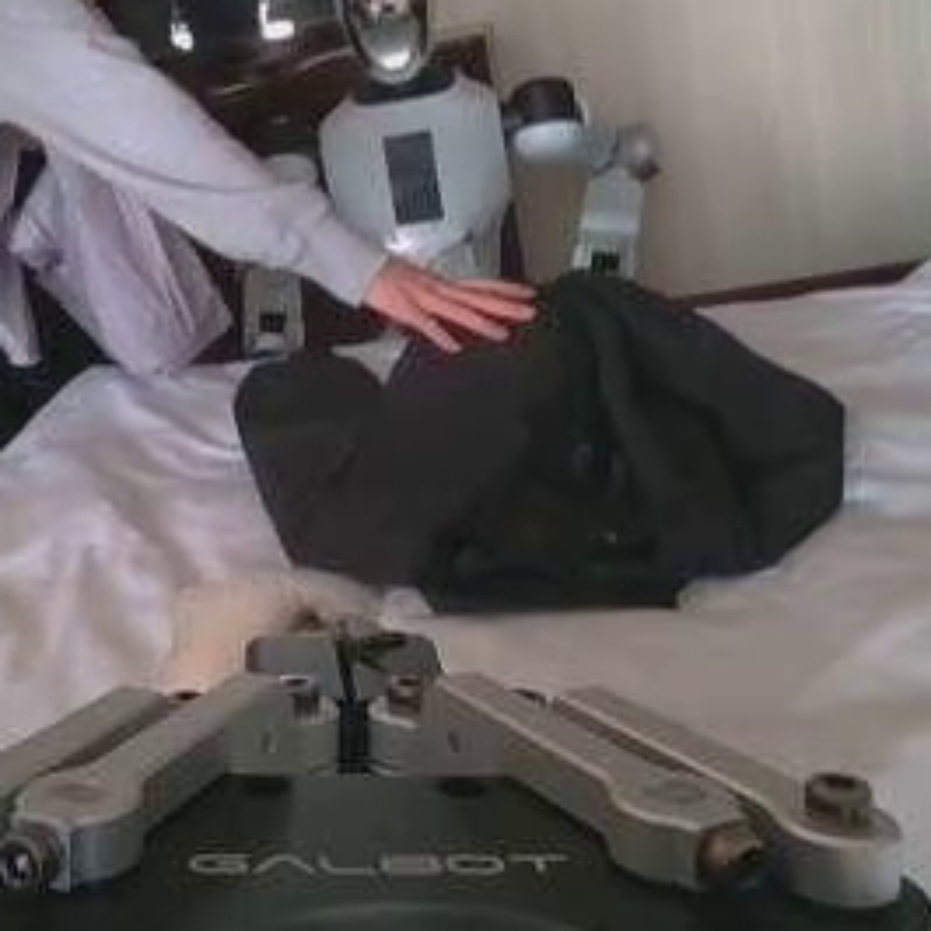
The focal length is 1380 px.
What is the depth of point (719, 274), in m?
3.553
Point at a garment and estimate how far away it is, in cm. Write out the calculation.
Position in the image: (610, 456)
Edge pixels: (283, 541), (810, 383)
Apparent span = sqrt((810 - 283)^2 + (541 - 383)^2) = 550 px
Real span: about 45.4 cm
Depth = focal length * real span / apparent span = 1380 * 45.4 / 550 = 113.9 cm
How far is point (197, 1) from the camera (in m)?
3.526
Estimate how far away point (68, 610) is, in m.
1.133
